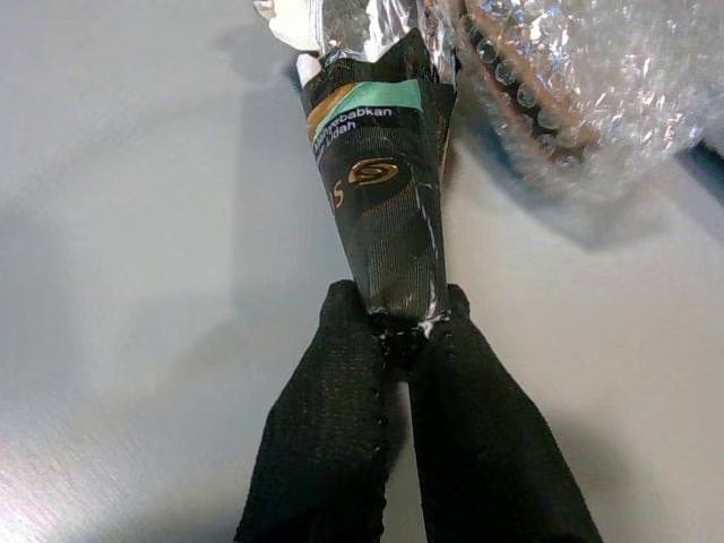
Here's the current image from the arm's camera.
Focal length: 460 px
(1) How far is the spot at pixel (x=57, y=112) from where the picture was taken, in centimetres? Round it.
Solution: Approx. 13 cm
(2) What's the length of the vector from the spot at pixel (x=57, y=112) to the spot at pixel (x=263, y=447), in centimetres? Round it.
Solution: Approx. 12 cm
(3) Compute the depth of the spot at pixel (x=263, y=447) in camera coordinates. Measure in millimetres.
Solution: Approx. 63 mm
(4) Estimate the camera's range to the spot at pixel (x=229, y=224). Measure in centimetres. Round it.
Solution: Approx. 12 cm
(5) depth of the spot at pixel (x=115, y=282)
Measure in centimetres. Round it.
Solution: Approx. 11 cm
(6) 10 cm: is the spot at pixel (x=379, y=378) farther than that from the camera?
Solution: No
